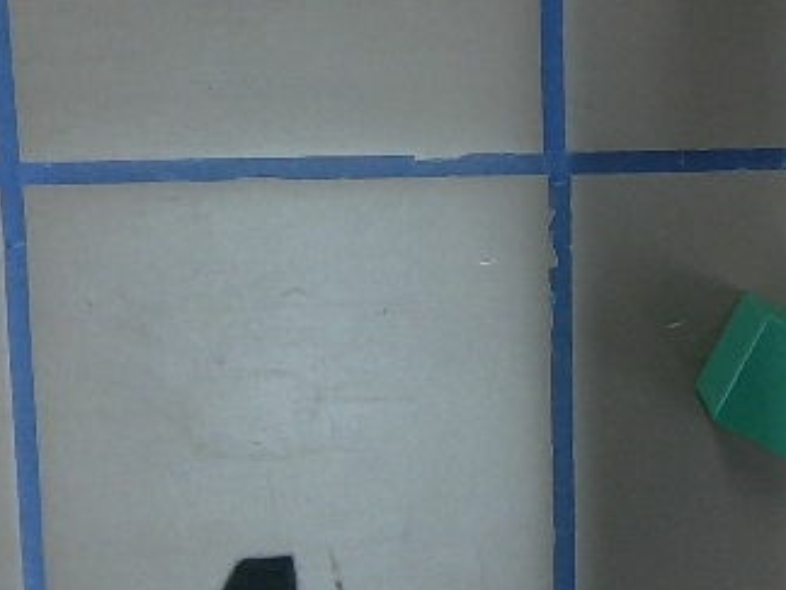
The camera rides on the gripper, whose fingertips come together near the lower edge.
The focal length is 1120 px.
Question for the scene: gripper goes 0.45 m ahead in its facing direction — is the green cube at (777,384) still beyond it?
No
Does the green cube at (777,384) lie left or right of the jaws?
Right
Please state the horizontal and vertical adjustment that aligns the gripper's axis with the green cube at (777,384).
0.080 m to the right, 0.063 m down
